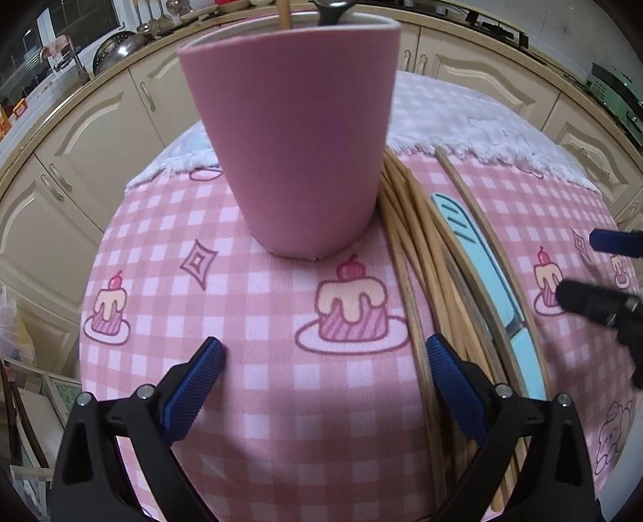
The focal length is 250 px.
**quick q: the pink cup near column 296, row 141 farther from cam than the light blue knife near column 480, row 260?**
no

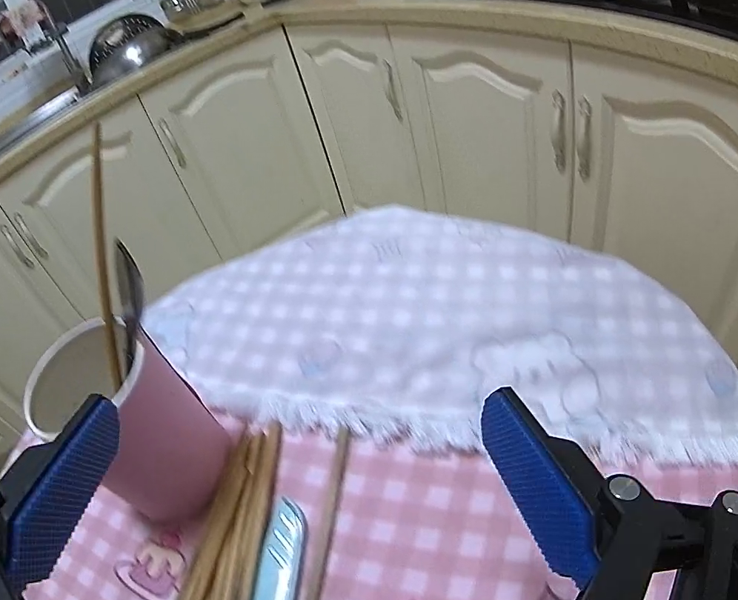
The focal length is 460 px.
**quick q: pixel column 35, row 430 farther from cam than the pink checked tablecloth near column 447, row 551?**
no

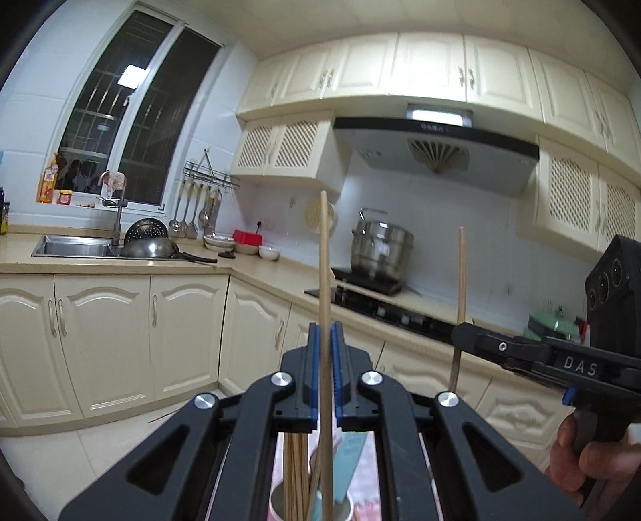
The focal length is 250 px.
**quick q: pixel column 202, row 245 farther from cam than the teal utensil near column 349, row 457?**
yes

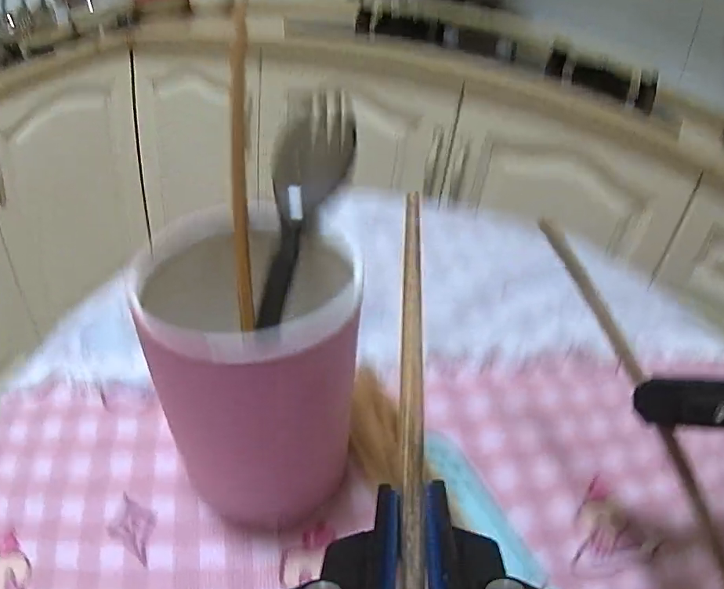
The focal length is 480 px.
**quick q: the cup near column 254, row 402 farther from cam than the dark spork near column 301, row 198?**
no

